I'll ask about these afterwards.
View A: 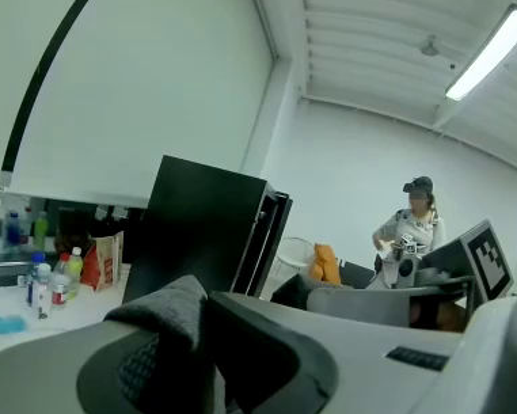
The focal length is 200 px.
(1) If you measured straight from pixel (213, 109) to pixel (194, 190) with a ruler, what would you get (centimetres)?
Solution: 86.8
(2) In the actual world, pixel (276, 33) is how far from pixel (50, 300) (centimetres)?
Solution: 246.4
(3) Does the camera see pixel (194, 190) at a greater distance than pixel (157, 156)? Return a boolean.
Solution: false
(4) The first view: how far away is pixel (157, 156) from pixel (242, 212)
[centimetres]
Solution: 60.8
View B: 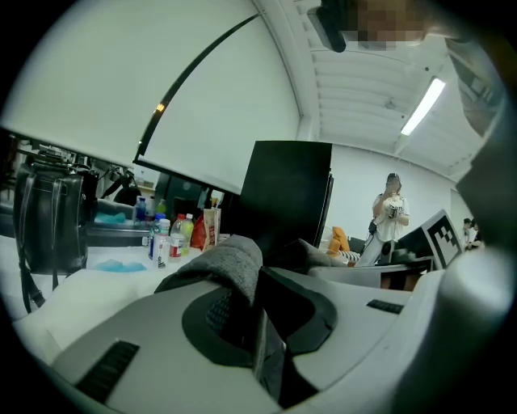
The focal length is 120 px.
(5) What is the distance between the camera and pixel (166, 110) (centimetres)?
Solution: 34.8
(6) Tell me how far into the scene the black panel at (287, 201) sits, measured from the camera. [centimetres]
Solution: 45.2
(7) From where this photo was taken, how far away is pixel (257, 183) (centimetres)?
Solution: 51.4
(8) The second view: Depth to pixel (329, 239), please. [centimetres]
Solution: 221.5
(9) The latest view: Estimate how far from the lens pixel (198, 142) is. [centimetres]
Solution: 53.4
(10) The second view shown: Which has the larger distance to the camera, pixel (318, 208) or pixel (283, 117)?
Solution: pixel (283, 117)
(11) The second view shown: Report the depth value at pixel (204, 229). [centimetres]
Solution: 65.7
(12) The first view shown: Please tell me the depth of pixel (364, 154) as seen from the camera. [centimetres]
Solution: 273.4
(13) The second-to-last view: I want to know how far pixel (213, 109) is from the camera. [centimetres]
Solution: 120.2
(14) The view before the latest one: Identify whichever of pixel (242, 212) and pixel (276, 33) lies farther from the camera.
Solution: pixel (276, 33)
